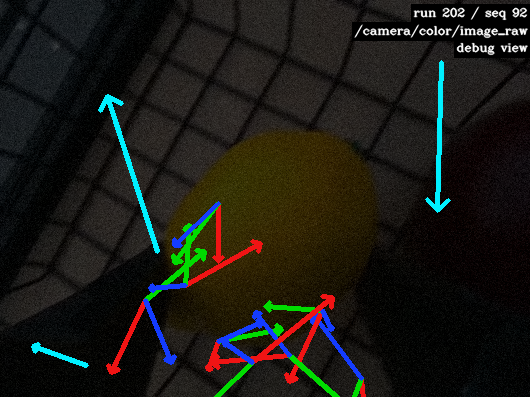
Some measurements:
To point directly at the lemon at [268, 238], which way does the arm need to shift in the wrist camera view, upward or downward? up
